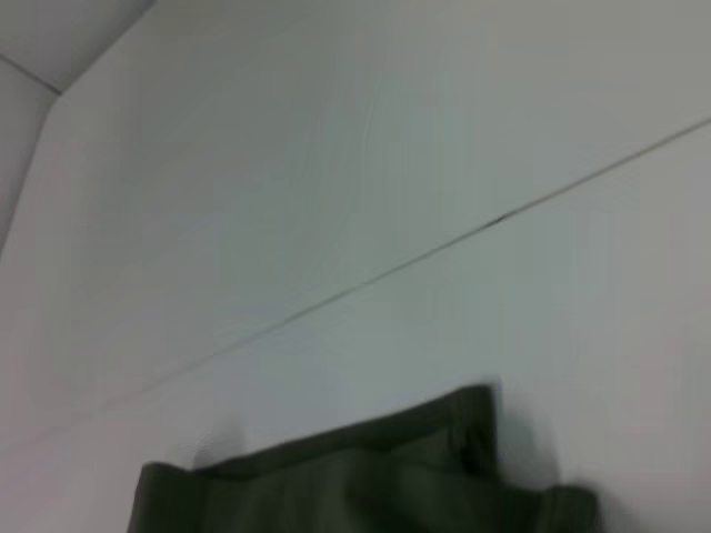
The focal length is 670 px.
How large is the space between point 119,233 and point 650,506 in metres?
0.55

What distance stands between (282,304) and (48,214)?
0.52 meters

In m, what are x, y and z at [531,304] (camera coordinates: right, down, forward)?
(0.075, 0.015, 0.298)

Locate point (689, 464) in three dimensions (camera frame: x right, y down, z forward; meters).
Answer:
(0.109, 0.065, 0.227)

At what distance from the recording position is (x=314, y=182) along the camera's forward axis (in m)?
0.46

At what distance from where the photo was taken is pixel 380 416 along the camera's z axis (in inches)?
12.70

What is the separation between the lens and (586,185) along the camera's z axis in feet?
1.01

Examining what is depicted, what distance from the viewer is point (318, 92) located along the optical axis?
0.51 meters

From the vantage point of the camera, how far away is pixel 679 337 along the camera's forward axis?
24.9cm

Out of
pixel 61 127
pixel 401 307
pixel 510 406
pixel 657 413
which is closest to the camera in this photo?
pixel 657 413

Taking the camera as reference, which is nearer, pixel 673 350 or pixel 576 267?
pixel 673 350

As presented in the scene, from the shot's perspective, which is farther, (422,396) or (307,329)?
(307,329)

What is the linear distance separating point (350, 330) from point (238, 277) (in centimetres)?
13.3

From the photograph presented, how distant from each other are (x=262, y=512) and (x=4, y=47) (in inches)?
36.23

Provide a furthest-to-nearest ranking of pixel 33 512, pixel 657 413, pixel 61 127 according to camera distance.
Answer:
pixel 61 127, pixel 33 512, pixel 657 413

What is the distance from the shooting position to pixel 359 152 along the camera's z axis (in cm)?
44.0

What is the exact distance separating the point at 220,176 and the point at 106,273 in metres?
0.16

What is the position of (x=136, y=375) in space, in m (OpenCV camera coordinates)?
(-0.168, 0.079, 0.504)

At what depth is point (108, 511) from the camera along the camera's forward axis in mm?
448

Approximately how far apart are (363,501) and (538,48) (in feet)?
0.83

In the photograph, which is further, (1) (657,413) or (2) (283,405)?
(2) (283,405)

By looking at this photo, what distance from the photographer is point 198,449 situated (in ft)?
1.35

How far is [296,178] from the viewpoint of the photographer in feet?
1.57
